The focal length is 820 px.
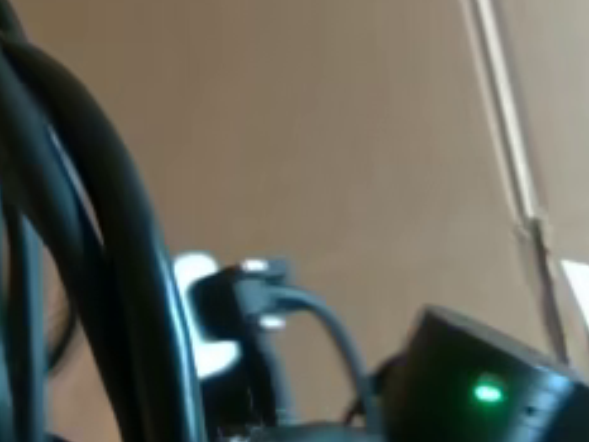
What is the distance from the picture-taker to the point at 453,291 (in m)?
0.816

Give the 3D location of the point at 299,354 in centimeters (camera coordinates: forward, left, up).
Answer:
(83.6, -0.3, -13.5)

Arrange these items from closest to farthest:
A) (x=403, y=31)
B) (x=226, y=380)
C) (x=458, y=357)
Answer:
(x=226, y=380), (x=458, y=357), (x=403, y=31)

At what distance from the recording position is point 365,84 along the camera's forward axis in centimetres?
78.1

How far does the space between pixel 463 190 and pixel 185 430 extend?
2.427 feet

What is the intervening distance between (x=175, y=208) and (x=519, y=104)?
0.338 m

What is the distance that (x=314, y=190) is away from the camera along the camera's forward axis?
80.2 cm

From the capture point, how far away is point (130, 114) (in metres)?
0.794

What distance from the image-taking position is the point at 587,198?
0.795 meters

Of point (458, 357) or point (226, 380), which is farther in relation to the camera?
point (458, 357)

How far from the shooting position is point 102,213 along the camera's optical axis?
0.082 metres

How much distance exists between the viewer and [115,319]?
83 mm

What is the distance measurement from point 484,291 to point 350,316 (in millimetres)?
130

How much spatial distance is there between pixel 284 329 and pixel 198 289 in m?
0.579

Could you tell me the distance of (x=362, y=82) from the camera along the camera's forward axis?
0.780 meters

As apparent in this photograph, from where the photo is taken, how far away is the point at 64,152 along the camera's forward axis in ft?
0.276

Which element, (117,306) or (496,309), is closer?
(117,306)

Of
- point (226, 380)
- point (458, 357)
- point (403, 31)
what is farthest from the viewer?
point (403, 31)

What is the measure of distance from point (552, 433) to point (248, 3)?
1.861 feet

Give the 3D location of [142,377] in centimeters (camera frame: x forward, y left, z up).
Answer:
(7.9, 1.5, -1.5)

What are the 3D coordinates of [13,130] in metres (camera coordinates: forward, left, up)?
(0.083, 0.029, 0.009)

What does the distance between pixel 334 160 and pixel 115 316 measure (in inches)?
28.27

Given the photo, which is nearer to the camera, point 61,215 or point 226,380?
point 61,215
